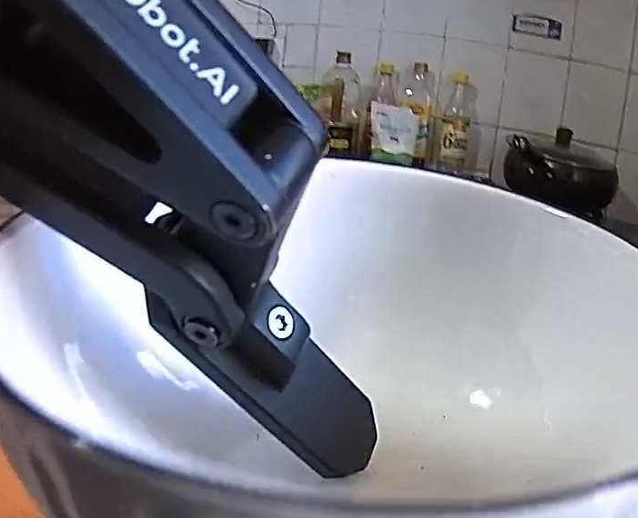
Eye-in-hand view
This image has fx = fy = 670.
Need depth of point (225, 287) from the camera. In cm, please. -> ~9.8 cm
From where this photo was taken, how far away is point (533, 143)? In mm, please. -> ~1428 mm
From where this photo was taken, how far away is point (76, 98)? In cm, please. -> ~8.3 cm
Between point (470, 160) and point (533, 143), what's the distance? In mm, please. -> ~202 mm
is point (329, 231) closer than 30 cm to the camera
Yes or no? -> yes
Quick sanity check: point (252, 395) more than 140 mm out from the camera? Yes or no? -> no
